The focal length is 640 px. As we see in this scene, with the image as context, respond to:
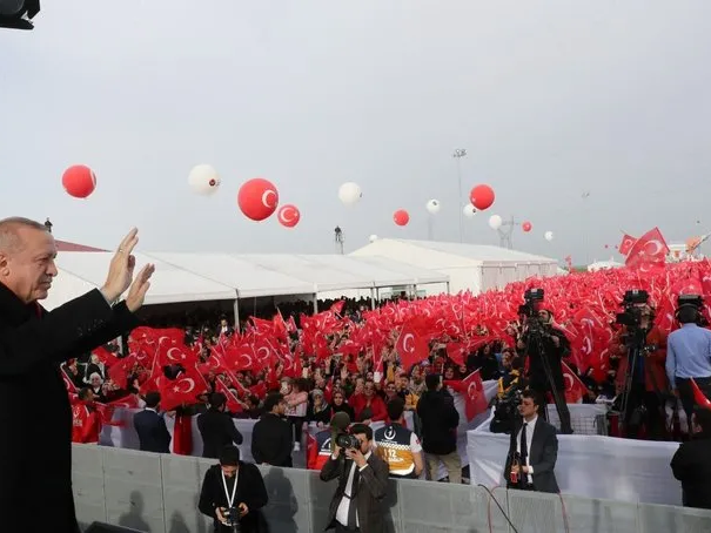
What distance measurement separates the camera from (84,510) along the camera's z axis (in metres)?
6.57

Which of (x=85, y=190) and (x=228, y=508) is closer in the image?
(x=228, y=508)

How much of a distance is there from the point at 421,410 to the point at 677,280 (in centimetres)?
1382

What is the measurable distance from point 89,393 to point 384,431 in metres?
4.75

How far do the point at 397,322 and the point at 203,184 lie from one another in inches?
223

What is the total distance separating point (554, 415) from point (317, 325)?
7.75 meters

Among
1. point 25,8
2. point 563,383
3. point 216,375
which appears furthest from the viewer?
point 216,375

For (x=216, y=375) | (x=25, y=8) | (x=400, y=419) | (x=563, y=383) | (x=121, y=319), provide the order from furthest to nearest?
1. (x=216, y=375)
2. (x=563, y=383)
3. (x=400, y=419)
4. (x=25, y=8)
5. (x=121, y=319)

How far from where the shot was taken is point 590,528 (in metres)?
4.29

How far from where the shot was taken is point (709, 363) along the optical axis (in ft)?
22.0

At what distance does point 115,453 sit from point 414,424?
3.21 metres

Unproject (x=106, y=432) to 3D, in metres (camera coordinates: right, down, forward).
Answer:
(-3.39, 2.26, 8.67)

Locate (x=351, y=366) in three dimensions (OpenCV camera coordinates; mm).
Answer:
(-61, 1682, 10743)

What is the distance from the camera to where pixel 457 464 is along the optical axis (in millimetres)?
6809

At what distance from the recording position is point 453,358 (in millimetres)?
9572

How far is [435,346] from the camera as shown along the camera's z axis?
1138 centimetres

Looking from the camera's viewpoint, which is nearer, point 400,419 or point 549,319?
point 400,419

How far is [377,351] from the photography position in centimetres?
1190

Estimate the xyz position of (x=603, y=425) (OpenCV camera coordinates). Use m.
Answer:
(2.73, 1.76, 7.14)

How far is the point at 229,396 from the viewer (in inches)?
345

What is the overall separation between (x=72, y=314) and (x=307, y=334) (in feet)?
40.8

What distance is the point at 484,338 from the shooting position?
37.6 ft

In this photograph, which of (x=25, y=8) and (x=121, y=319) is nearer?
(x=121, y=319)
